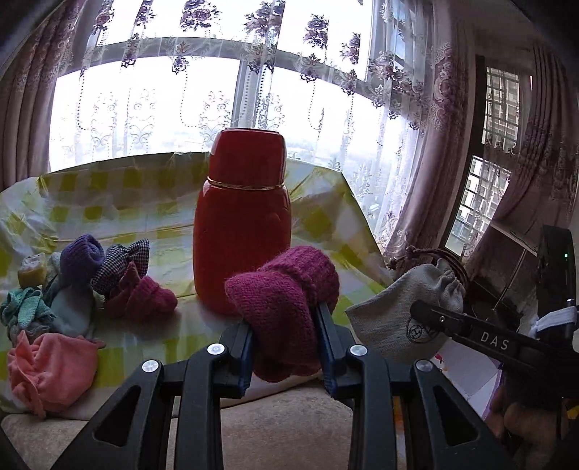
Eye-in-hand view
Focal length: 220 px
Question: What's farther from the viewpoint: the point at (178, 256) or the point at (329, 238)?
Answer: The point at (329, 238).

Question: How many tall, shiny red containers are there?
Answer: There is one tall, shiny red container.

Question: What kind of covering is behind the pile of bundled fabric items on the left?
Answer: A yellow-green and white checked covering is behind them.

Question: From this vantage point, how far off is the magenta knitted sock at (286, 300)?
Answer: Approximately 9.8 centimetres.

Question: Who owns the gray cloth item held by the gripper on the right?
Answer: I can't tell from the photo who owns it.

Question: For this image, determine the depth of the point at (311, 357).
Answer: Approximately 9.4 centimetres.

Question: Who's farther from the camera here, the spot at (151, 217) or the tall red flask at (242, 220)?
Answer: The spot at (151, 217).

